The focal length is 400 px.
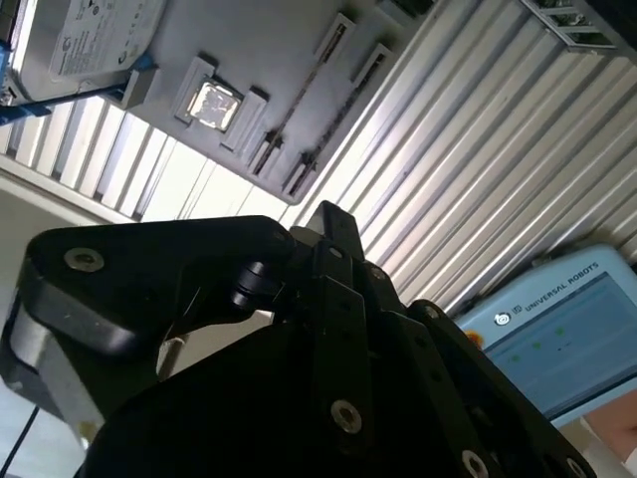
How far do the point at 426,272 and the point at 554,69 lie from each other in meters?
0.218

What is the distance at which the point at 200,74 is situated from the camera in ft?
1.021

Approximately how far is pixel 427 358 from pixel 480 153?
1.045ft

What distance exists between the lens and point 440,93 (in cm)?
33.4

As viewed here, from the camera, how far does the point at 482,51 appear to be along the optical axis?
319 mm

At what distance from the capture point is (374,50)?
11.61 inches

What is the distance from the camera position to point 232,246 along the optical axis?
0.322ft

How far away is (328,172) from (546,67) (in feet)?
0.664

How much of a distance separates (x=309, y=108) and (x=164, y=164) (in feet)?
0.474

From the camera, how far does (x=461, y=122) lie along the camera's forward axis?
346 millimetres

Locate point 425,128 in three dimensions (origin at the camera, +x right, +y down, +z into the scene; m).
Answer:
(0.096, -0.097, 0.349)

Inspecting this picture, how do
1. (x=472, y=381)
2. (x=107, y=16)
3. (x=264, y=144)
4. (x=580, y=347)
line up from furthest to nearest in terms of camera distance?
(x=580, y=347) > (x=264, y=144) > (x=107, y=16) > (x=472, y=381)

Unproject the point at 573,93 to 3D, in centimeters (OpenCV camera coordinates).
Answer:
(21.9, -12.5, 33.4)

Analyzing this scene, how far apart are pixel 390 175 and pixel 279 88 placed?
0.420ft

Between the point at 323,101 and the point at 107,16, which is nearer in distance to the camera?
the point at 107,16

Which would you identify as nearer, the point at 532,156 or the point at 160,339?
the point at 160,339

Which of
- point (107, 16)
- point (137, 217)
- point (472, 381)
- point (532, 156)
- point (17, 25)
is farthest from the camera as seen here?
point (137, 217)

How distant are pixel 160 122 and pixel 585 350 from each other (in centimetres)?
49.7

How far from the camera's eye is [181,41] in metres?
0.307

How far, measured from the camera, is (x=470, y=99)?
336 mm

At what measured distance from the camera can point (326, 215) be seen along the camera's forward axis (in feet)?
0.492

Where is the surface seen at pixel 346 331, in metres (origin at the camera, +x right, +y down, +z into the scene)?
(0.006, 0.019, 0.083)

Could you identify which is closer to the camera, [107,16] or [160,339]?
[160,339]
